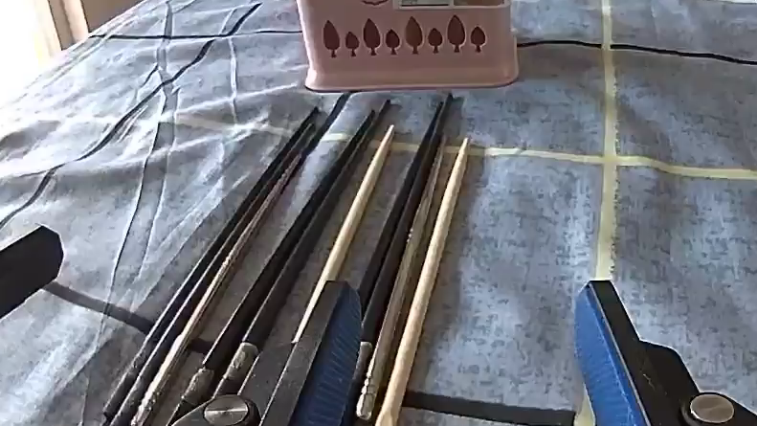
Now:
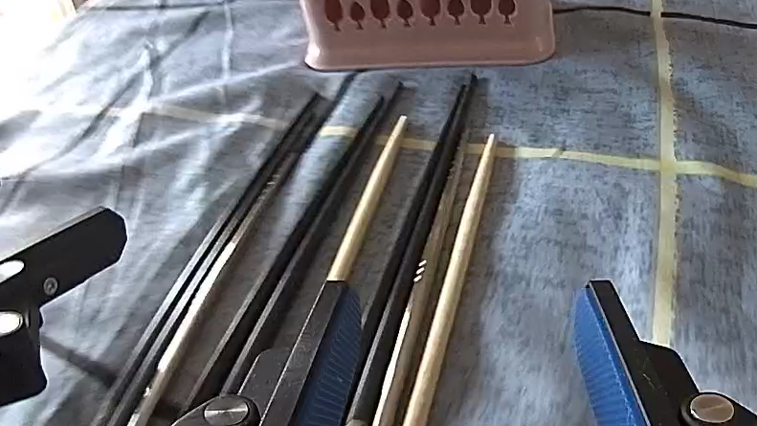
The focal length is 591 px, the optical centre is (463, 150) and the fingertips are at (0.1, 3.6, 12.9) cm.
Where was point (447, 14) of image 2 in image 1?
[427, 44]
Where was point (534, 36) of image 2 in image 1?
[500, 63]
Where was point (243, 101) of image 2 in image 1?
[252, 114]
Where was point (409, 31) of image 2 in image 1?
[395, 58]
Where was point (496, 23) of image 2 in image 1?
[468, 51]
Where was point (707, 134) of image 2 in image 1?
[643, 136]
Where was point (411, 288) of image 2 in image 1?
[402, 250]
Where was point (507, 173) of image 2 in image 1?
[478, 167]
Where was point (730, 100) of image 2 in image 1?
[665, 110]
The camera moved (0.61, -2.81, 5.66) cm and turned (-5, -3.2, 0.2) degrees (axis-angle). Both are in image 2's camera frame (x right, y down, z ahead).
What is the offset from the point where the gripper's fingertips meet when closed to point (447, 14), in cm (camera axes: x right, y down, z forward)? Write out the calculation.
In image 1: (427, 44)
Lens distortion: small
Corrected for the turn = (427, 44) rotated by (5, 3.2, -0.2) degrees = (459, -10)
Shift in y = -10 − 14 = -24 px
Pixels from centre = -10 − 150 = -160 px
Depth = (focal length × move down − pixels from centre × move ahead) ÷ shift = (591 × (-2.81) − (-160) × 5.66) ÷ (-24) = (-1660.71 − (-905.6)) ÷ (-24) = -755.11 ÷ (-24) = 31.5 cm
Right of the camera = (x − centre x) × depth ÷ focal length = (447 − 463) × 31.5 ÷ 591 = -0.9 cm
Down from the camera = (y − centre y) × depth ÷ focal length = (14 − 150) × 31.5 ÷ 591 = -7.2 cm
Offset = (right, down, depth) − fingertips = (-0.9, -7.2, 31.5) − (0.1, 3.6, 12.9) = (-1.0, -10.8, 18.6) cm
Between the fingers? no
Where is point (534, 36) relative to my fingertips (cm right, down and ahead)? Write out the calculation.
In image 1: (500, 63)
Lens distortion: small
Corrected for the turn = (500, 63) rotated by (5, 3.2, -0.2) degrees = (534, 9)
Shift in y = 9 − 36 = -27 px
Pixels from centre = 9 − 150 = -141 px
Depth = (focal length × move down − pixels from centre × move ahead) ÷ shift = (591 × (-2.81) − (-141) × 5.66) ÷ (-27) = (-1660.71 − (-798.06)) ÷ (-27) = -862.65 ÷ (-27) = 31.9 cm
Right of the camera = (x − centre x) × depth ÷ focal length = (534 − 463) × 31.9 ÷ 591 = 3.8 cm
Down from the camera = (y − centre y) × depth ÷ focal length = (36 − 150) × 31.9 ÷ 591 = -6.2 cm
Offset = (right, down, depth) − fingertips = (3.8, -6.2, 31.9) − (0.1, 3.6, 12.9) = (3.7, -9.8, 19.0) cm
Between the fingers? no
